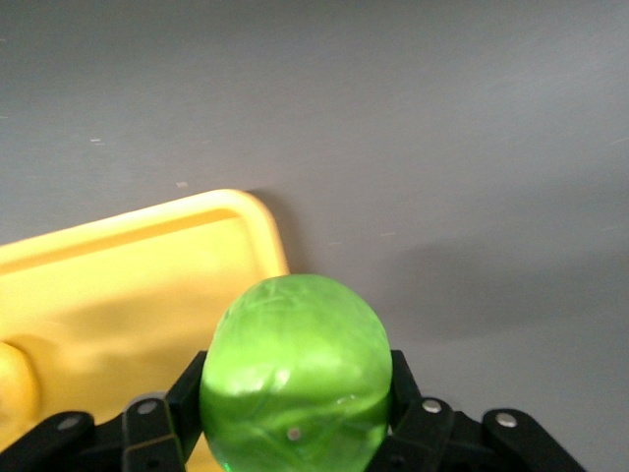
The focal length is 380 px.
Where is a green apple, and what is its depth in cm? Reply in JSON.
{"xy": [296, 381], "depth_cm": 11.3}
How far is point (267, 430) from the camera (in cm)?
11.2
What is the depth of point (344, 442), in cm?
11.6
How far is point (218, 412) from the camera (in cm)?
11.7
